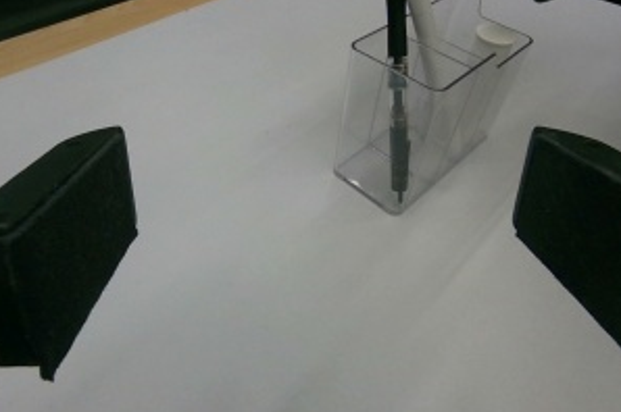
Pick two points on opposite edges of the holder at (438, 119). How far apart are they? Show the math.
Physical size ~ 15.5 cm
Edge pixels: (340, 178), (482, 17)
Size in pixels = sqrt((482 - 340)**2 + (178 - 17)**2) = 215 px
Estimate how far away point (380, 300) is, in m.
0.260
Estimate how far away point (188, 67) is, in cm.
42.0
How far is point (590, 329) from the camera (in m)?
0.252
